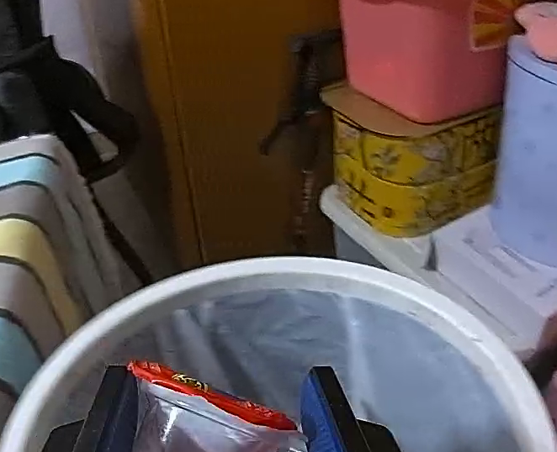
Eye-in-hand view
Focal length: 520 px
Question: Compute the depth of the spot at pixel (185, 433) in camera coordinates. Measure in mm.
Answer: Roughly 101 mm from the viewpoint.

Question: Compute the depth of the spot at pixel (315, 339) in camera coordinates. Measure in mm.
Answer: Roughly 300 mm from the viewpoint.

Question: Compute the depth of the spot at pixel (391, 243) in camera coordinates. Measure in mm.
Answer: Roughly 726 mm from the viewpoint.

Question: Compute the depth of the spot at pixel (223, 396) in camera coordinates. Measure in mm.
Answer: Roughly 104 mm from the viewpoint.

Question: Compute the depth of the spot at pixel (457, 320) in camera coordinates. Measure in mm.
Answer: Roughly 243 mm from the viewpoint.

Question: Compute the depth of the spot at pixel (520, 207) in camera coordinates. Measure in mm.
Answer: Roughly 602 mm from the viewpoint.

